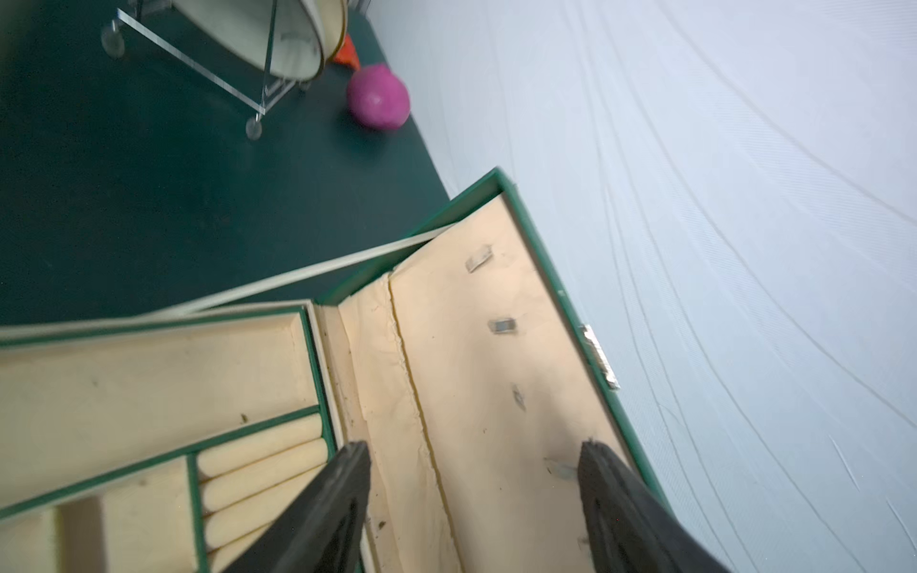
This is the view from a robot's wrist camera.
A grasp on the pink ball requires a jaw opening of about 8.3 cm.
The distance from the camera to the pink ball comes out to 42.3 cm.
